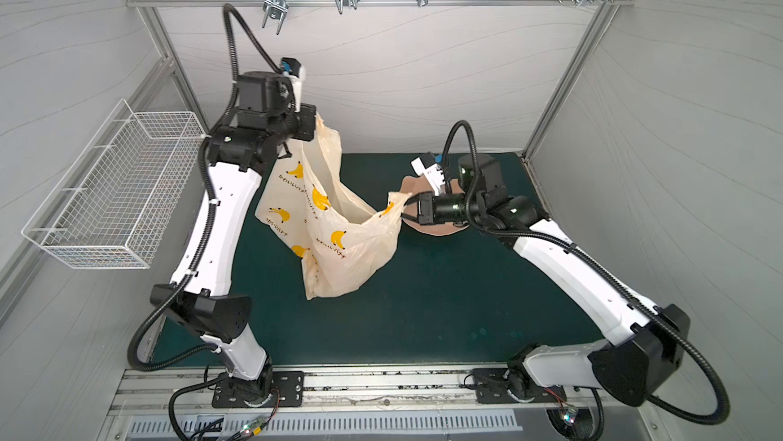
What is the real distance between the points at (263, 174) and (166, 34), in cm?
69.6
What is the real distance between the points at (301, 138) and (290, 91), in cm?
10.8
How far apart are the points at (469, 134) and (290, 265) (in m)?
0.599
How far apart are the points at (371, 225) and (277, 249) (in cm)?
35.6
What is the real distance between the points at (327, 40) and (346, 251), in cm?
59.8
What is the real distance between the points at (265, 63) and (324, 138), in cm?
22.3
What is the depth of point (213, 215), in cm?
44.4
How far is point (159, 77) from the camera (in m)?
0.884
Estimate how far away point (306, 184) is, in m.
0.713
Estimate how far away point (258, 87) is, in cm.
49.6
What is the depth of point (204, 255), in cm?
43.6
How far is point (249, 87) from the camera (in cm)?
49.7
